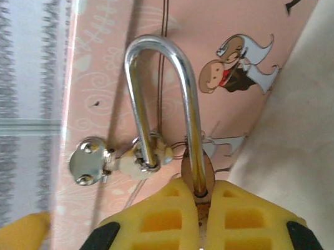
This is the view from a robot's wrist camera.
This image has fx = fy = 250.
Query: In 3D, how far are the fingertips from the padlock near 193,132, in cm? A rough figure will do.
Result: 3 cm.
